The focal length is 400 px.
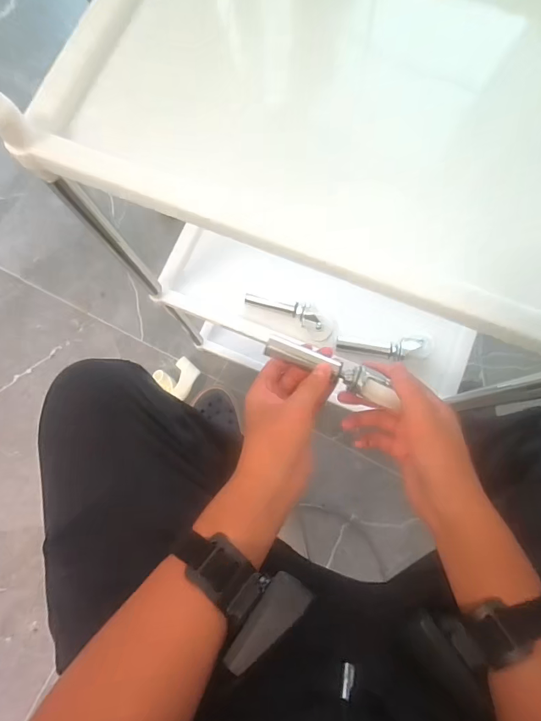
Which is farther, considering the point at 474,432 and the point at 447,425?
the point at 474,432

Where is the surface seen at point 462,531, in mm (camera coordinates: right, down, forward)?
(145, 130, 307)

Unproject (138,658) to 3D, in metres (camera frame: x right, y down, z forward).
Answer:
(-0.084, 0.189, 0.257)

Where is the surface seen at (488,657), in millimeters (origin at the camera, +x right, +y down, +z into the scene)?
(153, 209, 284)

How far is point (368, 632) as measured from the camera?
0.340 m

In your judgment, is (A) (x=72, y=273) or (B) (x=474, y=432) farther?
(A) (x=72, y=273)

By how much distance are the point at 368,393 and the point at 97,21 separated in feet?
1.199

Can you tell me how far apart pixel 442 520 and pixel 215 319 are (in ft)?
1.261

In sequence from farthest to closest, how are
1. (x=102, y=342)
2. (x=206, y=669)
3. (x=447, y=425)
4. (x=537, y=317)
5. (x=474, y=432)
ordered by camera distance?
(x=102, y=342), (x=474, y=432), (x=447, y=425), (x=206, y=669), (x=537, y=317)

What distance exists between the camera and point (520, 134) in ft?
1.172

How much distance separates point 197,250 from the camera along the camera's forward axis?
0.611 metres

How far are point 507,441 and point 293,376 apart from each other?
0.282 metres

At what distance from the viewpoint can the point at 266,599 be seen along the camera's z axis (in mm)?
288

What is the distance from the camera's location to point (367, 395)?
36.9cm

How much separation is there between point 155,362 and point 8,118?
25.68 inches

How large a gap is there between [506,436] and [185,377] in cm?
59.5

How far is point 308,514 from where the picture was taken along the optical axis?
0.825m

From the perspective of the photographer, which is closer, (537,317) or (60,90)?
(537,317)

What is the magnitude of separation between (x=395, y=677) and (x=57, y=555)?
0.287 m

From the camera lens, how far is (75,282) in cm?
94.8

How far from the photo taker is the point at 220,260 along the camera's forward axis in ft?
2.013

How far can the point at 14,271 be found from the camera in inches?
37.56

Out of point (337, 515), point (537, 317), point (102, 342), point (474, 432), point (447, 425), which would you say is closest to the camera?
point (537, 317)
